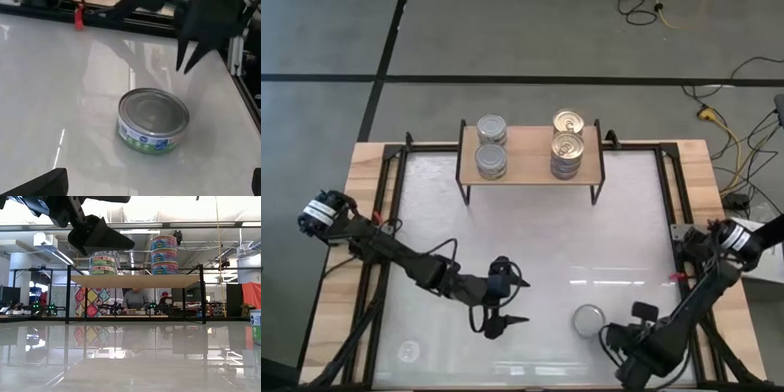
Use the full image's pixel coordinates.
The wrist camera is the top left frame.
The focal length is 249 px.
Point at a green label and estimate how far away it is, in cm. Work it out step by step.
Location: (148, 142)
Endpoints: (118, 131), (170, 150)
Apparent span = √((170 - 118)² + (150 - 131)²) = 55 px
True span ≈ 6.5 cm
Depth = focal length × true span / apparent span = 249 × 6.5 / 55 = 29.4 cm
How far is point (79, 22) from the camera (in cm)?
46.6
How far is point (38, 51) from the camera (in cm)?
40.1
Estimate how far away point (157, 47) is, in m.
0.479
